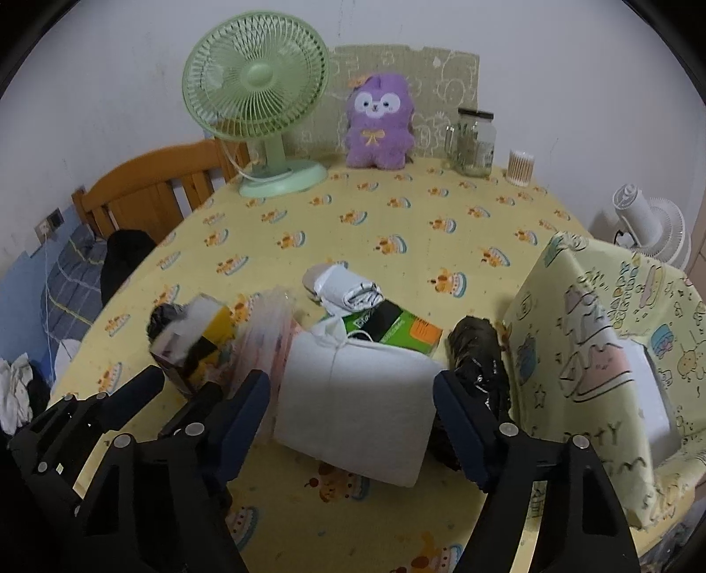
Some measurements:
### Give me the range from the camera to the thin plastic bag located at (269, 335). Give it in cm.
Approx. 16.6 cm

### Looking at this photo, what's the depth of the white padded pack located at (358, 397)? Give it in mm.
Approx. 132 mm

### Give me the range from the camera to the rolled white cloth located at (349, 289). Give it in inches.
Approx. 7.1 in

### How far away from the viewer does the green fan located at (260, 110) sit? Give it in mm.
Approx. 296 mm

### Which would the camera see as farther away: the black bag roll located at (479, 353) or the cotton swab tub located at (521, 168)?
The cotton swab tub

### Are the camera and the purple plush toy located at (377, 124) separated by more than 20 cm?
Yes

